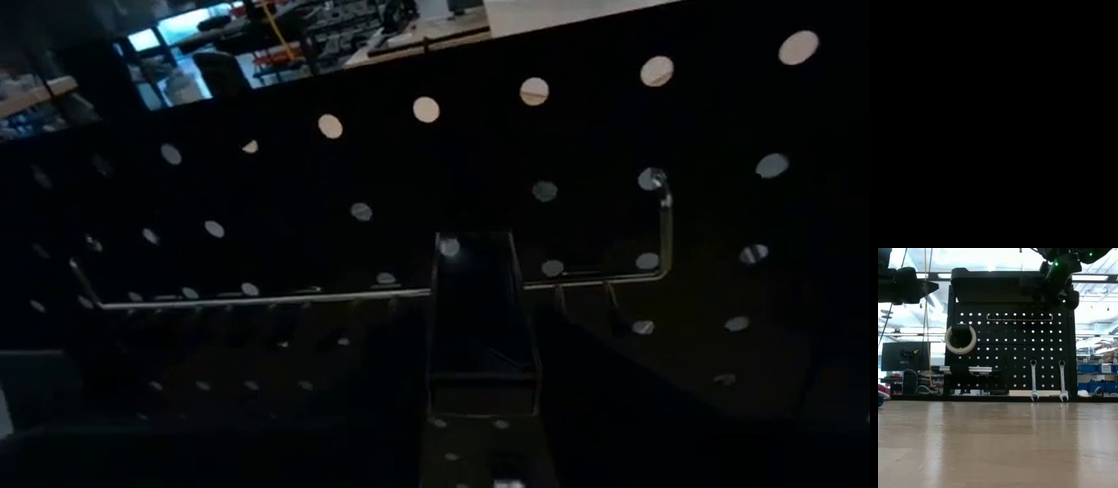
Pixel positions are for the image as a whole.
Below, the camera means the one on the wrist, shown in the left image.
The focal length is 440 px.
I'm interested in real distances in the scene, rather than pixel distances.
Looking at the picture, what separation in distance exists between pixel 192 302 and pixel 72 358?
10.3cm

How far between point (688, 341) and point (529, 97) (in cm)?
11.1

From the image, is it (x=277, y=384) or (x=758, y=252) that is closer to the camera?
(x=758, y=252)

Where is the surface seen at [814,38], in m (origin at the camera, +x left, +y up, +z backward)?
(-0.090, 0.050, -0.104)

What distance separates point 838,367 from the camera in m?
0.157

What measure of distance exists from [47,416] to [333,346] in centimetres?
18.9

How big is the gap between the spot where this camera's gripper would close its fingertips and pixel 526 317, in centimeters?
1.4

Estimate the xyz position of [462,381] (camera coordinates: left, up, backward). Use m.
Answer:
(-0.005, -0.026, -0.084)

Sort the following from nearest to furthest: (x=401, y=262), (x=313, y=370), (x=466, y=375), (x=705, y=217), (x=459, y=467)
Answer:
1. (x=466, y=375)
2. (x=705, y=217)
3. (x=401, y=262)
4. (x=313, y=370)
5. (x=459, y=467)

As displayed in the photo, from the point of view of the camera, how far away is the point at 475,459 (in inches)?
9.41

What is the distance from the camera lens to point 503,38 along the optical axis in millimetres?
116

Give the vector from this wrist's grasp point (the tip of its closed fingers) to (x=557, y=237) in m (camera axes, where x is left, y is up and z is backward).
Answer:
(-0.030, 0.021, -0.038)

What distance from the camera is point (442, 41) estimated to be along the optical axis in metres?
1.884

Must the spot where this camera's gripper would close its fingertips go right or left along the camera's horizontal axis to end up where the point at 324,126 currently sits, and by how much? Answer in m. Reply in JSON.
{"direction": "left", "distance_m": 0.047}

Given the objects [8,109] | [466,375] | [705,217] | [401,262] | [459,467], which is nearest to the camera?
[466,375]

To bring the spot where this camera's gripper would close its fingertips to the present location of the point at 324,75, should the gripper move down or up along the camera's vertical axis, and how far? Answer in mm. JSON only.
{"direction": "up", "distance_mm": 69}

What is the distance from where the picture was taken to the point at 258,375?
0.737 feet

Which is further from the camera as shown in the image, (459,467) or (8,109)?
(8,109)

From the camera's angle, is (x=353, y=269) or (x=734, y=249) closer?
(x=734, y=249)

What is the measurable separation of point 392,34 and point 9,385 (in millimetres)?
2235

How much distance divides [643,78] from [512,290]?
6.6 cm

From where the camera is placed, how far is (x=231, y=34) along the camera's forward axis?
2.252m

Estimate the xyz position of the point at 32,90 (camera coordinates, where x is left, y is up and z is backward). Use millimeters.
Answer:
(1653, 633, -1763)

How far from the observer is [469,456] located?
9.38 inches

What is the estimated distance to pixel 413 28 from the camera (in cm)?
217.4

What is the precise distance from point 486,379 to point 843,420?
0.594 ft

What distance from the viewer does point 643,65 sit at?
11.4cm
